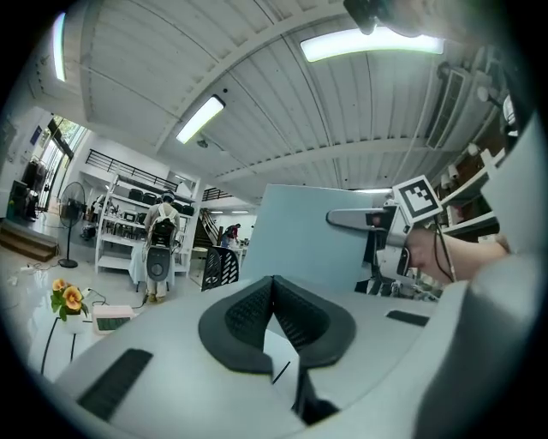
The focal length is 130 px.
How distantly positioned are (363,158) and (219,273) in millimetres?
2983

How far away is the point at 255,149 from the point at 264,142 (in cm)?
28.9

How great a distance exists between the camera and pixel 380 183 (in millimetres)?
2855

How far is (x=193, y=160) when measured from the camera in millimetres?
2947

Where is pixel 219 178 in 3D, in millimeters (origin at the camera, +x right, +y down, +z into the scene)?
(-1588, -1106, 3722)

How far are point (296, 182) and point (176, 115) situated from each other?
3134 millimetres

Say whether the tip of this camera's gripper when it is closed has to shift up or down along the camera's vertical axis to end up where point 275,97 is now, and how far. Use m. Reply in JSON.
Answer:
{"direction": "up", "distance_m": 1.575}

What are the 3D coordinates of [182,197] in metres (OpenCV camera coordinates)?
(-2.078, -0.404, 2.668)

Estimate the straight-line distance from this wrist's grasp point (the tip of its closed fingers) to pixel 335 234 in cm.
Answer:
15.1

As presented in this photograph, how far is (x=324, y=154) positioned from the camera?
6.977ft

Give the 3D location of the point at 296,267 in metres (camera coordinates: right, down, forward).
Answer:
(0.047, 0.098, 0.229)

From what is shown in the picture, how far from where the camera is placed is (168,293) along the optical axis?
157.4 centimetres

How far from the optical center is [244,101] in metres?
1.408

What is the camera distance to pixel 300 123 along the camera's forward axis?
1709 mm

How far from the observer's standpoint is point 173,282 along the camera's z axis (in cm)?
165.2

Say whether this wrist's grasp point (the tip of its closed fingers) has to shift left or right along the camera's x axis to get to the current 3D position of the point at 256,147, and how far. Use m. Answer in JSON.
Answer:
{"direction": "left", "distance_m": 0.307}

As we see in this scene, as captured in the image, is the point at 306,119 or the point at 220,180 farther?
the point at 220,180

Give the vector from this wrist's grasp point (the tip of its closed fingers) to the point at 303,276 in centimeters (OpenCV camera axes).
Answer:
(5.0, 5.9, 10.9)

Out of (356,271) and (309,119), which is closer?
(356,271)

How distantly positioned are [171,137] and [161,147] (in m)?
0.597

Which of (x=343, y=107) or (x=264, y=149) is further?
(x=264, y=149)

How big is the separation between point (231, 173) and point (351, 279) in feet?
12.144

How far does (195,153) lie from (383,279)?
3.534 metres

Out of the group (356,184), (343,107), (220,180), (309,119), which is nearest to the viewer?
(343,107)

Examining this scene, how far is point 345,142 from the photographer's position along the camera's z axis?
189.1cm

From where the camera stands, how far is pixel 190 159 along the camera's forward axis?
2869 millimetres

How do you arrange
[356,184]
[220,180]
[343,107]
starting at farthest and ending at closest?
[220,180] → [356,184] → [343,107]
